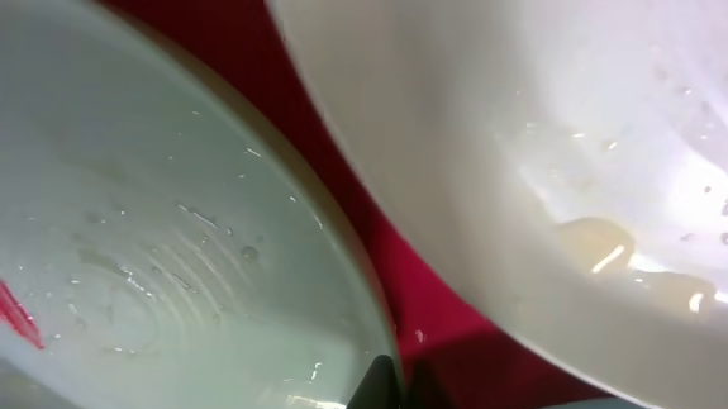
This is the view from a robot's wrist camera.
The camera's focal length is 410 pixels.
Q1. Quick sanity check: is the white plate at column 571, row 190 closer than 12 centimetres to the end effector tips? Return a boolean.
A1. true

